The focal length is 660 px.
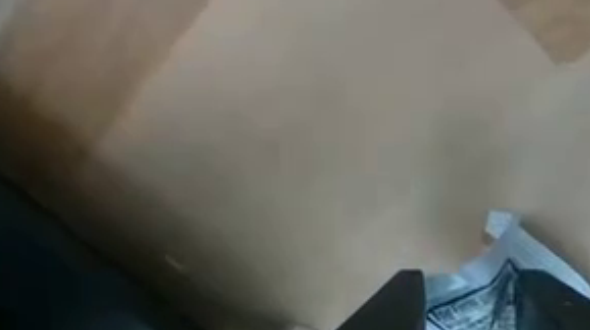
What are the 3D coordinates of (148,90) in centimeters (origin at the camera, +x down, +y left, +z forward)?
(-1.1, 2.2, 10.9)

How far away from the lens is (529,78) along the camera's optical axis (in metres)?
0.085

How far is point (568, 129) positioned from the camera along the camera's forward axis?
86mm

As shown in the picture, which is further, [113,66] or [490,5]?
[113,66]

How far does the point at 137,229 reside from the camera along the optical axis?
12.6 cm

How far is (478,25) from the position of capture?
84 mm

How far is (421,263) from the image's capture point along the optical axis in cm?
10.8

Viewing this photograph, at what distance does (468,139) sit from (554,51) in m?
0.018

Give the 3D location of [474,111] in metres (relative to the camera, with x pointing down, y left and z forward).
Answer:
(-0.008, -0.025, 0.090)

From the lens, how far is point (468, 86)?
0.089 meters

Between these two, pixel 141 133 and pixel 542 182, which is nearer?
pixel 542 182

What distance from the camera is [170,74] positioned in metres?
0.106

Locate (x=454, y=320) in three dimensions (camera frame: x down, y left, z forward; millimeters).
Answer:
(26, -27, 108)

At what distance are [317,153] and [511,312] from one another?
0.041 metres

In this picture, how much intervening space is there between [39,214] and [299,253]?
4.6cm

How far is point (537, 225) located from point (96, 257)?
0.078 metres

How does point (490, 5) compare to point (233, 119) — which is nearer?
point (490, 5)

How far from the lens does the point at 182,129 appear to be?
0.363 feet

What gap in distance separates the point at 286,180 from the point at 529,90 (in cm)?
4.2

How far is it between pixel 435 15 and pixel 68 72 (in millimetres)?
60

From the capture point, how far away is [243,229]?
0.118 m
